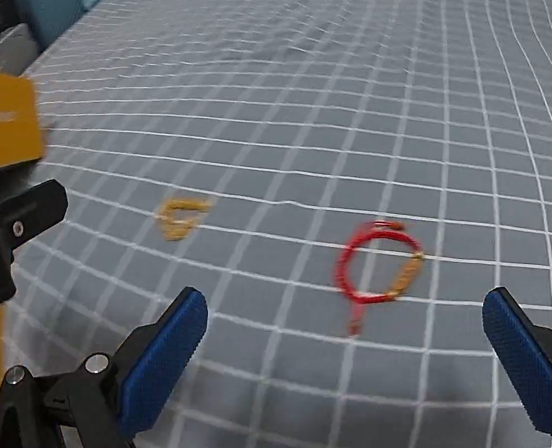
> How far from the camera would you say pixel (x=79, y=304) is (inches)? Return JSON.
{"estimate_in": 10.4}
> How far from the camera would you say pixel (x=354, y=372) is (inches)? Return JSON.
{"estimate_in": 7.9}
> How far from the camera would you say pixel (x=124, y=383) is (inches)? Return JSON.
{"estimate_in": 2.8}
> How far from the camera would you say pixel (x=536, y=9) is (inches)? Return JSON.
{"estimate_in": 18.8}
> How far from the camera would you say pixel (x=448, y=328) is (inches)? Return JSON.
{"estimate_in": 8.0}
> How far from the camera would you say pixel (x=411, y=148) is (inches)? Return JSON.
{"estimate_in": 12.5}
